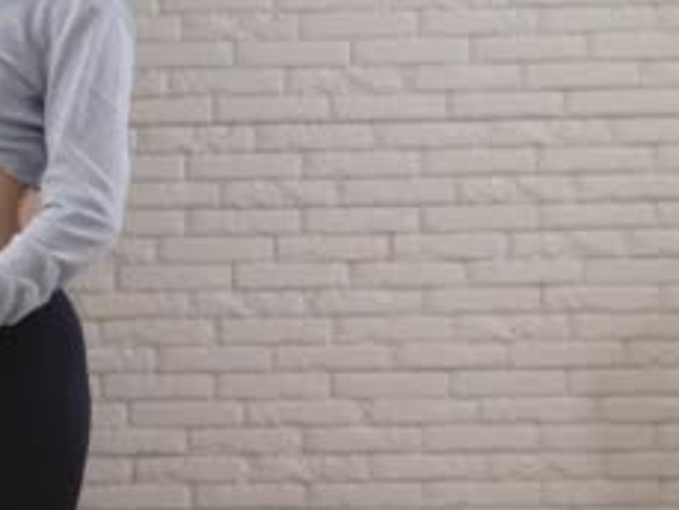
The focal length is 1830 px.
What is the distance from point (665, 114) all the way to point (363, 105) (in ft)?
2.02

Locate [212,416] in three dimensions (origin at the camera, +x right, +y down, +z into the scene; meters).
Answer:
(-0.27, 0.34, 3.81)

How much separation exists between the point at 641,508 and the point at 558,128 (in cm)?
80

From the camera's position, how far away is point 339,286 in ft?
12.4

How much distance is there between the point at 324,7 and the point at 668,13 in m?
0.70

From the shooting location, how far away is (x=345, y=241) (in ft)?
12.4

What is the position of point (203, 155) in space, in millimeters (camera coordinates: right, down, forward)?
(-282, -205, 3771)

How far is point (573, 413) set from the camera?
3.82 metres

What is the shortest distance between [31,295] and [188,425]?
7.00 ft

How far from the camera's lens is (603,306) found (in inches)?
149

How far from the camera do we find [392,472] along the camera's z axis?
3820 millimetres

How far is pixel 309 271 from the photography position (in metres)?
3.79

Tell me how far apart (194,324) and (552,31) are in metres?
0.95

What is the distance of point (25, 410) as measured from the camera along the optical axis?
174 centimetres

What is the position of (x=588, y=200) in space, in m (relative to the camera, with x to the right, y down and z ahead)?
(0.51, -0.11, 3.77)

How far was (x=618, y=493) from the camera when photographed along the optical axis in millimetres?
3833

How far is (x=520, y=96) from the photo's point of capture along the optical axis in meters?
3.75

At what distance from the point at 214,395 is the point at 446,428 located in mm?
483
